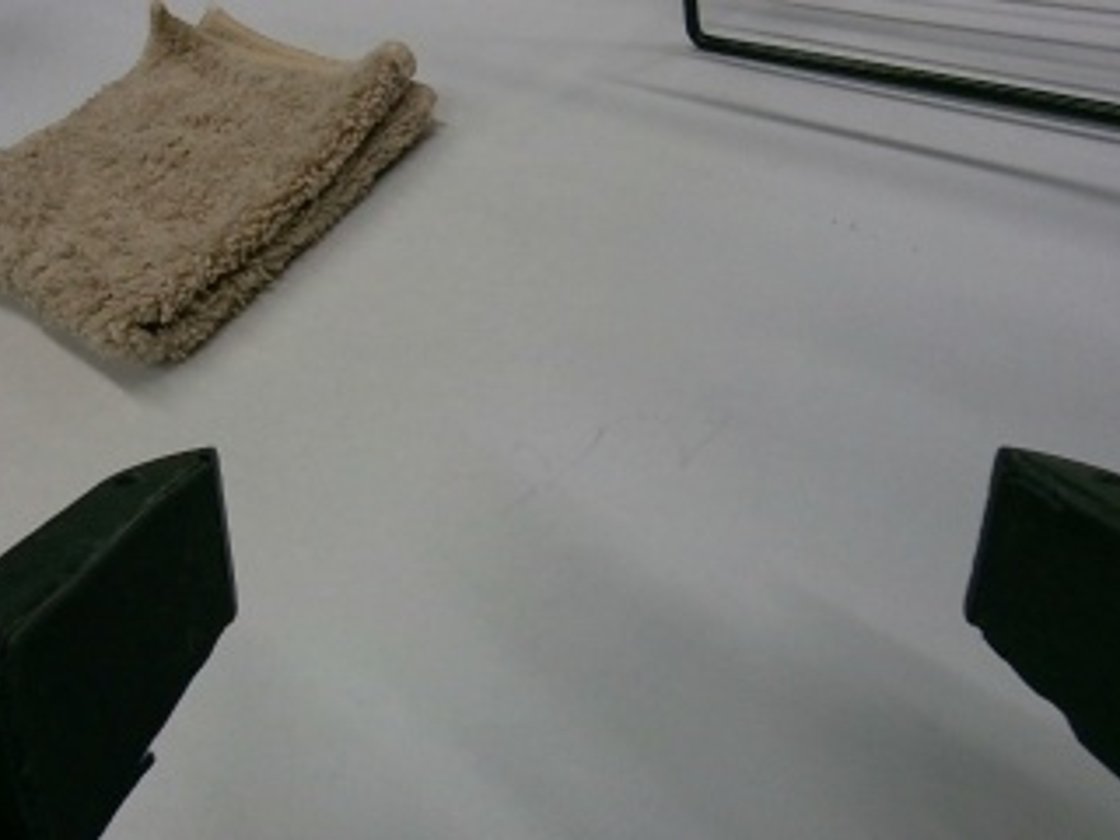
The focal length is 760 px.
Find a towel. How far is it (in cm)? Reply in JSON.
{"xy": [180, 187], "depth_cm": 22.9}
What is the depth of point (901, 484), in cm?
13.8
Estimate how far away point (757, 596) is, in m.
0.131
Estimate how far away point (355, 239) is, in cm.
22.0
